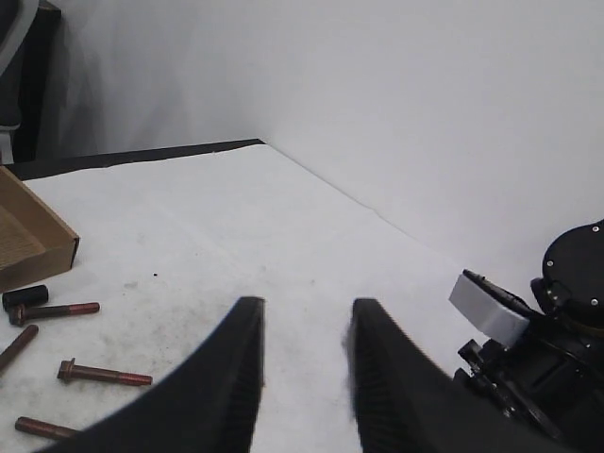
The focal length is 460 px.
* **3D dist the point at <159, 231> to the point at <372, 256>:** 33 centimetres.
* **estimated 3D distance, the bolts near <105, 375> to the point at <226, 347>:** 35 centimetres.
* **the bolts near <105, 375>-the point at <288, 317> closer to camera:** The bolts near <105, 375>.
